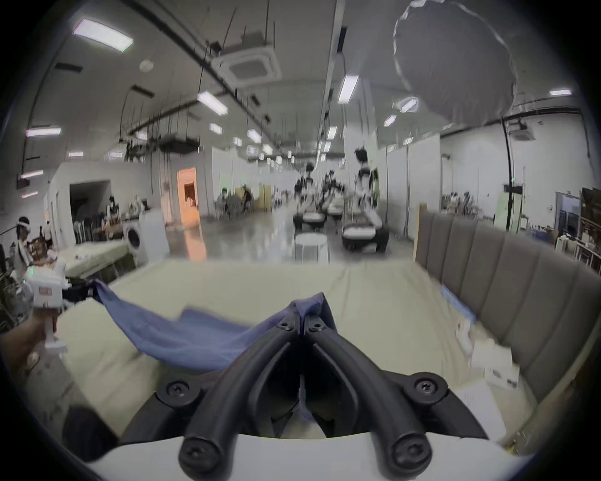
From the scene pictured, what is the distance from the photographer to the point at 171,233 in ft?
15.192

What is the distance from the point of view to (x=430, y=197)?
2.189 metres

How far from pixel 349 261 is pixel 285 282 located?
1.591 metres

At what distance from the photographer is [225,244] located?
3330 millimetres

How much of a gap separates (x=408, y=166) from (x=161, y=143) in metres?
7.822

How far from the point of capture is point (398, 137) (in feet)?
24.262

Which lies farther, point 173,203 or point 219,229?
point 173,203

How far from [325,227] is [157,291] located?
12.873 ft

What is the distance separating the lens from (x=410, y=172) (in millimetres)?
2706

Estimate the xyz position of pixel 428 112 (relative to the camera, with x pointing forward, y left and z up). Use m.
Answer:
(5.233, -5.778, 5.769)

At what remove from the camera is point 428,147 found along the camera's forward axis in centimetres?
198.3

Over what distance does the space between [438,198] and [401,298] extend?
218.9cm

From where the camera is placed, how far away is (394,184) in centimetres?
347.9

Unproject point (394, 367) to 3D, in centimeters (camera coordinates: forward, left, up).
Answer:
(34.5, -24.4, -32.8)

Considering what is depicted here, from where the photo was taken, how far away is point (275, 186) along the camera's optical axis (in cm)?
770.3

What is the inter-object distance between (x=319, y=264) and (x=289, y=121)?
28.308ft

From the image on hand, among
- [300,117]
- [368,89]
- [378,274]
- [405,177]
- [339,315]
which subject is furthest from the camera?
[300,117]

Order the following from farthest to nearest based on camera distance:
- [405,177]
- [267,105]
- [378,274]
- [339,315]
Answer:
1. [267,105]
2. [405,177]
3. [378,274]
4. [339,315]

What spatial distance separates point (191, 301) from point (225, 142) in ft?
28.907

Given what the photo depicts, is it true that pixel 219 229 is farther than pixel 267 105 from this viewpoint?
No

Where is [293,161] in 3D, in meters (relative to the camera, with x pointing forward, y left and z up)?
(8.133, 0.349, 3.839)

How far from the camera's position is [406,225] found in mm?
3099

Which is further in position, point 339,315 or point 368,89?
point 368,89
